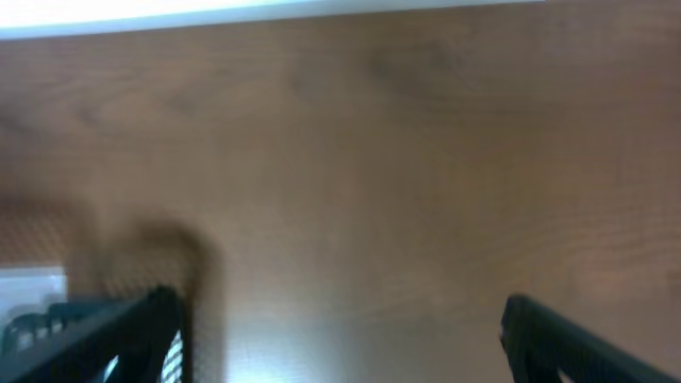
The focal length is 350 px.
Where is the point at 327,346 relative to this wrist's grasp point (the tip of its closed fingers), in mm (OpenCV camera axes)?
(-10, 126, 260)

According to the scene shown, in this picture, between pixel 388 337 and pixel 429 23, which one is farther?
pixel 429 23

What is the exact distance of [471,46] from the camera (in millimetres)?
392

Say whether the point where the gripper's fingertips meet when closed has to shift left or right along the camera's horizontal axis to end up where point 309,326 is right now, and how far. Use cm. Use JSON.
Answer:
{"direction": "left", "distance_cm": 2.9}

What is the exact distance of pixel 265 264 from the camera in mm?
365

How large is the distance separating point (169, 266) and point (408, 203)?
0.263 meters

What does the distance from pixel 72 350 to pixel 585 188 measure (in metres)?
0.444

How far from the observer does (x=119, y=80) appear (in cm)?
39.1

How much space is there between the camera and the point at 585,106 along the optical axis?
38.2cm

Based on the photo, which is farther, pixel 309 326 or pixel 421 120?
pixel 421 120

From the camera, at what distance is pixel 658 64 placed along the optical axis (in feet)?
1.270

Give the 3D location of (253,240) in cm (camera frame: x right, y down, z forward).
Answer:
(-8.9, 5.4, 36.9)

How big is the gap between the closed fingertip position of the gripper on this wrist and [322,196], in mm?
281

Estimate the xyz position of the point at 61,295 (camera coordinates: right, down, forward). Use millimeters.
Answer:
(-293, 112, 362)

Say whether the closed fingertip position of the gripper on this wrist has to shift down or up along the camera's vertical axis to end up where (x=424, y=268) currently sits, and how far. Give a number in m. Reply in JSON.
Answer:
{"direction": "down", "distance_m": 0.048}

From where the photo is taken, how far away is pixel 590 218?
367 millimetres

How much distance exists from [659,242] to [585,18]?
0.261m

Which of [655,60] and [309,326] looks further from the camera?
[655,60]

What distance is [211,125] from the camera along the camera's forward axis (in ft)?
1.261

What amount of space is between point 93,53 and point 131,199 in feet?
0.586

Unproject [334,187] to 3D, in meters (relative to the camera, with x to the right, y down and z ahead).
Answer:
(-0.003, -0.002, 0.375)

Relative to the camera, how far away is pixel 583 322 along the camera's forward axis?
355mm

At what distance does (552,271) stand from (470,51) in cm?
25.7

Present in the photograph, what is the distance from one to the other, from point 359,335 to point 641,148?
1.210 ft

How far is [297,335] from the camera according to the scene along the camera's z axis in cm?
35.6
